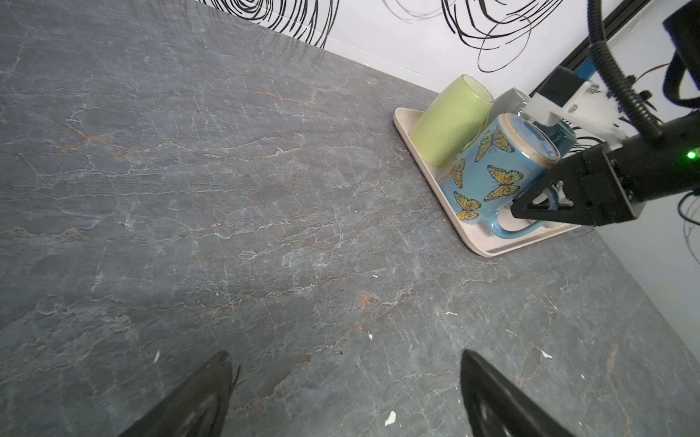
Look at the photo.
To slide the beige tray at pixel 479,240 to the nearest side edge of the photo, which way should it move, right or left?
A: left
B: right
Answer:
B
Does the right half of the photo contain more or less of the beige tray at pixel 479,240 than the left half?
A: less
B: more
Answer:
B
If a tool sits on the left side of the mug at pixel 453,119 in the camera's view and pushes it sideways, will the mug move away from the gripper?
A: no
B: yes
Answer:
B
